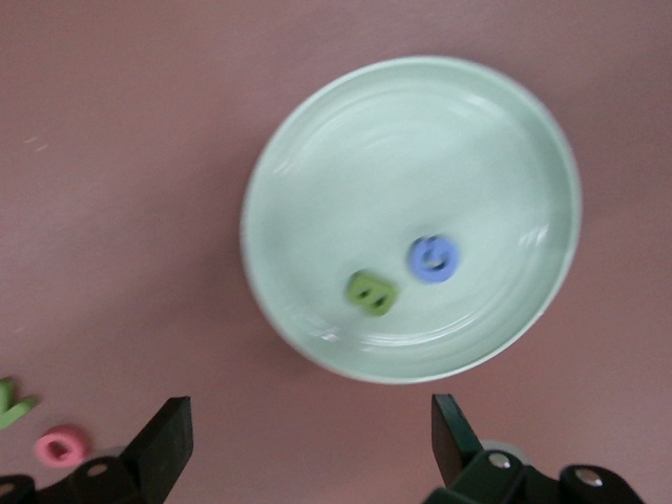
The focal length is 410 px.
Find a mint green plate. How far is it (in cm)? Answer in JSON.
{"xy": [316, 158], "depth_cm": 24.3}
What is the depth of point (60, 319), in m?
0.276
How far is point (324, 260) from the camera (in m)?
0.264
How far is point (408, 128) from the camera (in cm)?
24.0
